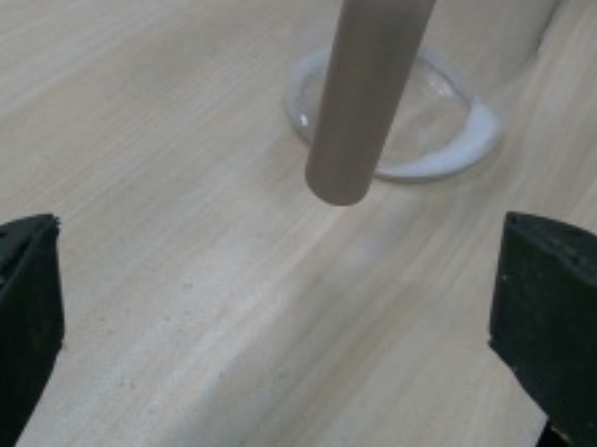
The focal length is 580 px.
Prompt: Give the depth of the spot at (x=453, y=376) relative to the camera.
A: 16.1 centimeters
B: 2.7 centimeters
C: 4.9 centimeters
D: 8.9 centimeters
Response: A: 16.1 centimeters

Prompt: Measure the spot at (x=252, y=20) to the spot at (x=453, y=376), straight line.
A: 16.6 centimeters
B: 10.3 centimeters
C: 26.9 centimeters
D: 6.3 centimeters
Response: A: 16.6 centimeters

Prompt: Report the depth value at the spot at (x=397, y=306).
A: 17.2 centimeters
B: 35.0 centimeters
C: 8.4 centimeters
D: 4.1 centimeters
Response: A: 17.2 centimeters

Prompt: Depth estimate for the spot at (x=97, y=41), please.
A: 11.3 centimeters
B: 22.5 centimeters
C: 89.4 centimeters
D: 44.9 centimeters
Response: B: 22.5 centimeters

